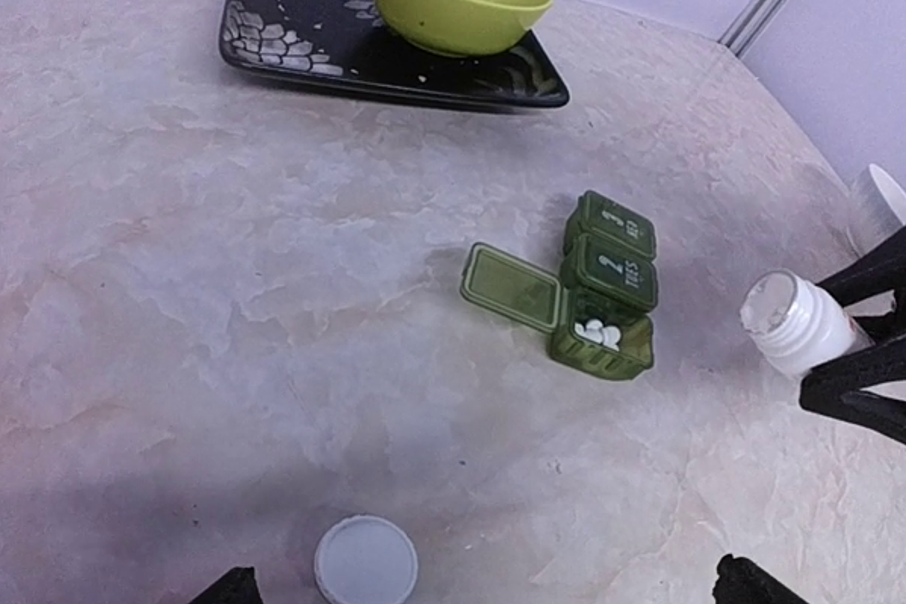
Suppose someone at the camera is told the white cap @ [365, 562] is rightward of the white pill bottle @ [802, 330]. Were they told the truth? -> No
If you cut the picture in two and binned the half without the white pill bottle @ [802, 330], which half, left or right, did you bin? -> Left
